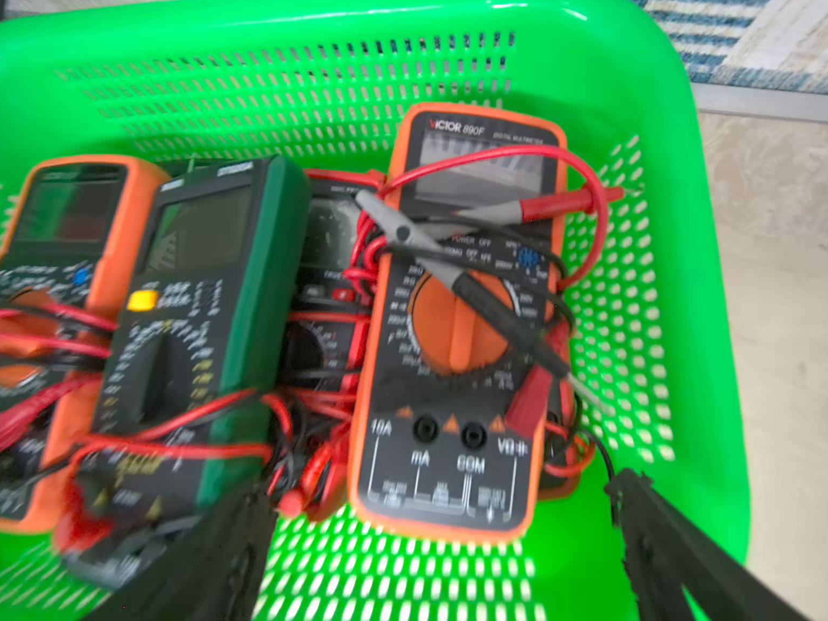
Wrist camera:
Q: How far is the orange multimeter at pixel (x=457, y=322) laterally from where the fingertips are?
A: Right by 0.5 centimeters.
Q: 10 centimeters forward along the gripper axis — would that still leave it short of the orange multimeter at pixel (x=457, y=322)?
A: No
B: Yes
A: A
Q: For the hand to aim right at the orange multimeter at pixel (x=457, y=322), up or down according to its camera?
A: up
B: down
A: A
